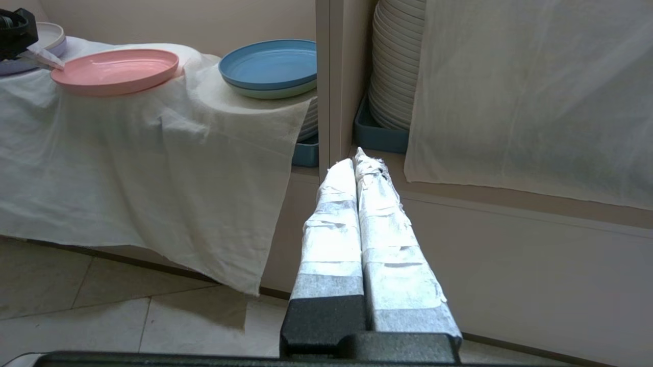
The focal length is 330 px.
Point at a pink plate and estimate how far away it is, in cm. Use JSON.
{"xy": [114, 69], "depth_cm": 59.1}
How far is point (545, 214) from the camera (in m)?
0.431
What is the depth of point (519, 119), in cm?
43.8
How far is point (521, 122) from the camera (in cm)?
44.0
